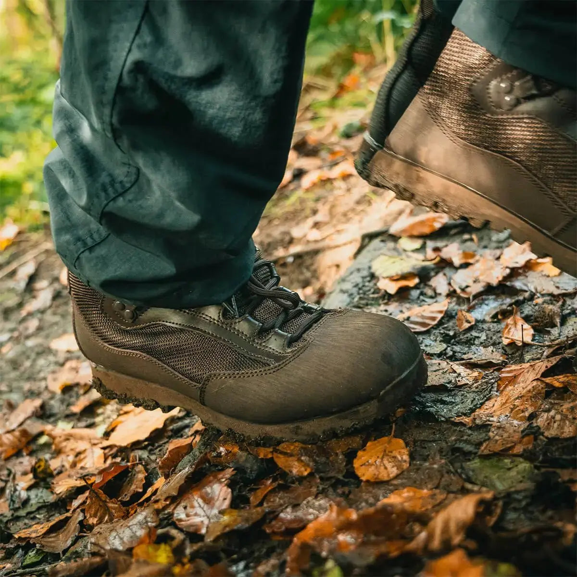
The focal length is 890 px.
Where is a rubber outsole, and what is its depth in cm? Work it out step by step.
Position in the image: (258, 429)
Edges: (97, 390), (408, 399)
Size in pixels = √((408 - 97)² + (399 - 390)²) = 311 px
Real size ≈ 26.1 cm
Distance from the camera = focal length · real size / size in pixels = 890 · 26.1 / 311 = 74.7 cm
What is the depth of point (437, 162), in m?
0.791
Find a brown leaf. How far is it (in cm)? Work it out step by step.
Position in the image: (451, 523)
Edges: (415, 551), (491, 491)
Size in pixels = √((491 - 415)² + (551 - 491)²) = 97 px
Real size ≈ 6.4 cm
Distance from the camera = focal length · real size / size in pixels = 890 · 6.4 / 97 = 58.7 cm
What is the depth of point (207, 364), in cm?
77.4
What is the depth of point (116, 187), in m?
0.691
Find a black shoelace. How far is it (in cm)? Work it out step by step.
Position in the image: (279, 299)
Edges: (247, 283), (311, 325)
Size in pixels = √((311 - 247)² + (325 - 283)²) = 77 px
Real size ≈ 6.7 cm
Distance from the camera = focal length · real size / size in pixels = 890 · 6.7 / 77 = 77.4 cm
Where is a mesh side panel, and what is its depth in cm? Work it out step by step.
Position in the image: (162, 340)
Edges: (74, 299), (262, 366)
Size in pixels = √((262 - 74)² + (366 - 299)²) = 200 px
Real size ≈ 17.6 cm
Distance from the camera = focal length · real size / size in pixels = 890 · 17.6 / 200 = 78.3 cm
